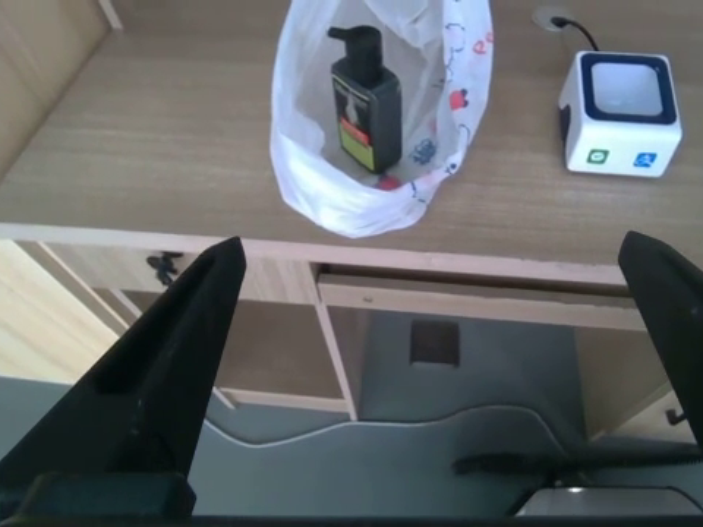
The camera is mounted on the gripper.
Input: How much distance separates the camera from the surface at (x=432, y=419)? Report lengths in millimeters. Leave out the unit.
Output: 1019
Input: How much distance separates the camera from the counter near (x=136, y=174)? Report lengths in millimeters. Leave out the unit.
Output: 499
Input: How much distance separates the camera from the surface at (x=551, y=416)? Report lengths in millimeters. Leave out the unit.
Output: 1004
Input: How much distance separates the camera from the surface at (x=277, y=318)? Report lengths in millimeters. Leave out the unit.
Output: 1040
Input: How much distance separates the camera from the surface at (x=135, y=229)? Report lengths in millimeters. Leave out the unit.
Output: 459
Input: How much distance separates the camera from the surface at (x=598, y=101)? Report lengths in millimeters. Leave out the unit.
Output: 437
